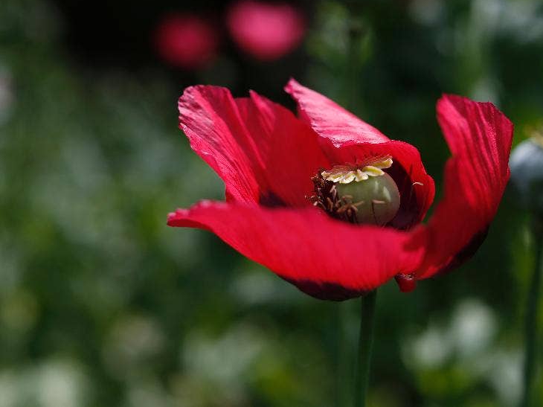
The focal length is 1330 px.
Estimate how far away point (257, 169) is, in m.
0.435
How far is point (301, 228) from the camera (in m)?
0.363
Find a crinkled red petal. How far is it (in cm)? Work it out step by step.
Position in the image: (305, 245)
Edges: (169, 215), (399, 270)
Size in pixels = sqrt((399 - 169)^2 + (270 - 215)^2) = 236 px
Physical size ≈ 6.5 cm
Depth = focal length * physical size / size in pixels = 1330 * 6.5 / 236 = 36.6 cm
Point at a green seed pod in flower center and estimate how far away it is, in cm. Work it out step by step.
Position in the image: (358, 192)
Edges: (315, 190), (399, 193)
Size in pixels = sqrt((399 - 315)^2 + (193 - 190)^2) = 84 px
Physical size ≈ 2.6 cm
Depth = focal length * physical size / size in pixels = 1330 * 2.6 / 84 = 41.2 cm
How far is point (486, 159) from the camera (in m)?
0.391
